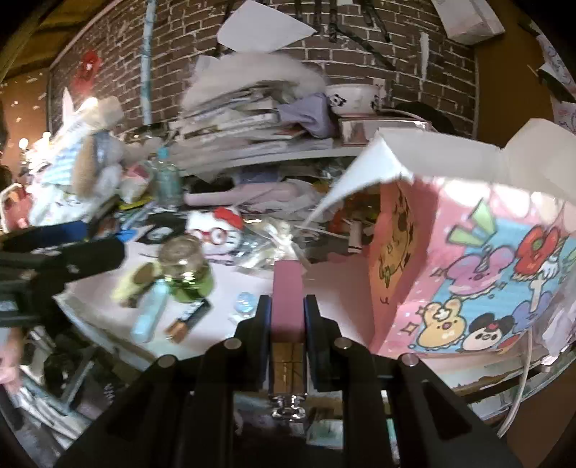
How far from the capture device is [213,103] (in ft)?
1.195

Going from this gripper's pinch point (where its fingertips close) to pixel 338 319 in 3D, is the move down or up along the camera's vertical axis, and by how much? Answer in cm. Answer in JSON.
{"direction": "down", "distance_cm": 2.6}

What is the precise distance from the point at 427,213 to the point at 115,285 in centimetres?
29.5

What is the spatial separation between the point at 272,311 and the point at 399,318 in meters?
0.072

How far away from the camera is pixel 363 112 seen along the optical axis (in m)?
0.328

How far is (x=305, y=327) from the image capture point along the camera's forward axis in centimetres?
10.0

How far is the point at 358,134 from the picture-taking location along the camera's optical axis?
1.037 ft

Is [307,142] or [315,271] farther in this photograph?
[307,142]

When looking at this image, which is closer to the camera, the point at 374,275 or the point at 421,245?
the point at 421,245

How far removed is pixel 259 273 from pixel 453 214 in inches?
7.28

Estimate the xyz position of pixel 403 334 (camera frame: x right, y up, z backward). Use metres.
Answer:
(0.071, -0.055, -0.113)

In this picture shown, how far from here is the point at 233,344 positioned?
0.078 meters

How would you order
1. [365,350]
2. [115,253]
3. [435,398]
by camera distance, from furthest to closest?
[115,253] → [365,350] → [435,398]

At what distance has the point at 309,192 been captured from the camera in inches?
14.11

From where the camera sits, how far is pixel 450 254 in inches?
2.94

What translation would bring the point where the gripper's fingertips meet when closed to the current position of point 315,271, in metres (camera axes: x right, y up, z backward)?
(0.027, 0.008, -0.094)

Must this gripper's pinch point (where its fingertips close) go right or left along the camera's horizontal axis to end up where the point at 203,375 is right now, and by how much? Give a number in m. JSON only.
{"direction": "left", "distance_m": 0.029}

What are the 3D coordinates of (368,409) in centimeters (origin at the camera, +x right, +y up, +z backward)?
(2.3, -4.7, -4.6)

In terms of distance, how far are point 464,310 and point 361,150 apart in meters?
0.289

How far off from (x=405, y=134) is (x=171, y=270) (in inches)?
9.58

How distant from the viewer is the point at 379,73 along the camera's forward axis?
0.475 m

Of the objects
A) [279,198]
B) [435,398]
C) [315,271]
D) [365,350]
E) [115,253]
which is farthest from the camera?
[279,198]

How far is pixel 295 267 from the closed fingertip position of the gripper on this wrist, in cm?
2.3

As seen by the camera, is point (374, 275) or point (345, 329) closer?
point (345, 329)

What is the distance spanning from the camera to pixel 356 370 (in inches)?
2.49

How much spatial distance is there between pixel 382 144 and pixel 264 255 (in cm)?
14.8

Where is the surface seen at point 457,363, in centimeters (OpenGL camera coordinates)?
(13.6, -9.7, -11.8)
